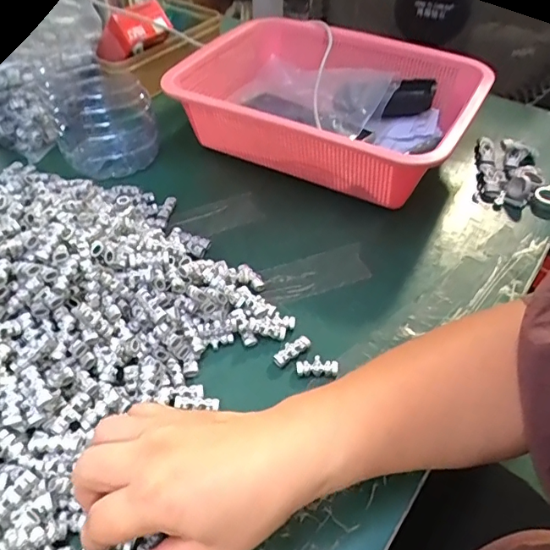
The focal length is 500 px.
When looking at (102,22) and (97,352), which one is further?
(102,22)

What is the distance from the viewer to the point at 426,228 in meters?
0.49

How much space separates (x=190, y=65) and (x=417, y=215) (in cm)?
28.5

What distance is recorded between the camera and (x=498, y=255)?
446 millimetres

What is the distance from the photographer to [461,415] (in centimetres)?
27.8

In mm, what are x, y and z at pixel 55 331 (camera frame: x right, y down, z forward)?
(-152, 39, 345)

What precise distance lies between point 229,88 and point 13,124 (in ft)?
0.79

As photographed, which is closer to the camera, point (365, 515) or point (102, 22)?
point (365, 515)

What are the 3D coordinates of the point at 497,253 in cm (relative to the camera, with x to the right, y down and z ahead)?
(20.1, -1.9, 44.8)

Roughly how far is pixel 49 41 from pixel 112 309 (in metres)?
0.38

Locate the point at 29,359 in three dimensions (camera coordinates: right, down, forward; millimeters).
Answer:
(-160, 55, 325)

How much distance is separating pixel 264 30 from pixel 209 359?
1.382 ft

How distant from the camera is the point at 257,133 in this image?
48.6cm

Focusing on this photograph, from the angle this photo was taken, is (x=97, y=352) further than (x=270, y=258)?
No

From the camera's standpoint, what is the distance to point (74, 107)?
481mm

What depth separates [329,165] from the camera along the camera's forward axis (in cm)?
46.5

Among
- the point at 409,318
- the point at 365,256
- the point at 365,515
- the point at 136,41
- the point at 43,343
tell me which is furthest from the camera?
the point at 136,41

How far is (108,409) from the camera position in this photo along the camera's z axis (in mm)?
323

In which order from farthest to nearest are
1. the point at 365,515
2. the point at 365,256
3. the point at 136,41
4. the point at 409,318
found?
the point at 136,41
the point at 365,256
the point at 409,318
the point at 365,515

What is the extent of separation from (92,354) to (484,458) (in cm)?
26.1

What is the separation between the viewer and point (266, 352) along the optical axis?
14.89 inches

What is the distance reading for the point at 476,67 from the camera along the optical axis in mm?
505

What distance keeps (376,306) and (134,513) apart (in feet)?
0.80
